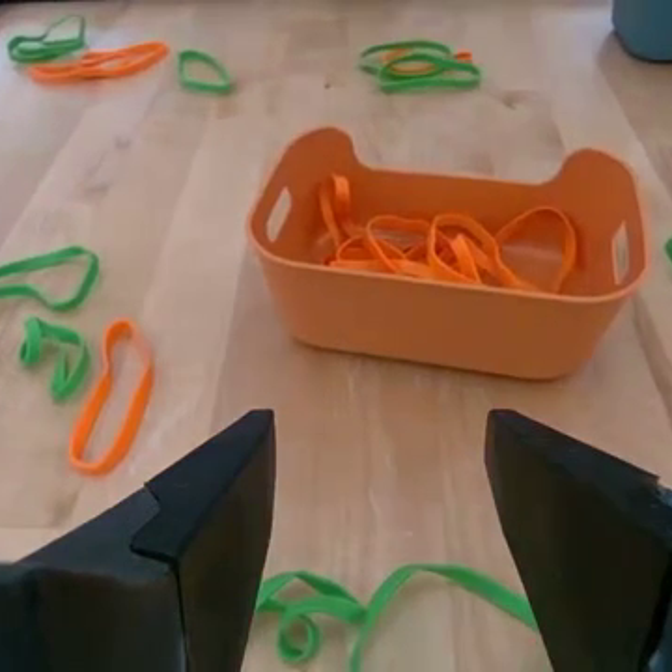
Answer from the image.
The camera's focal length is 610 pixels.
how far should the hand go to the side and up or down to be in front of the blue basket @ <669, 28>
(Unit: metres) Roughly is fine.
Answer:
Right: 0.23 meters, up: 0.12 meters
If the gripper moves 0.2 meters in the direction it points, is it still short of the blue basket @ <669, 28>, or not?
Answer:
Yes
how far to the orange basket @ <512, 333> from the fingertips
(Unit: metres) Roughly is fine.
Answer:
~0.14 meters
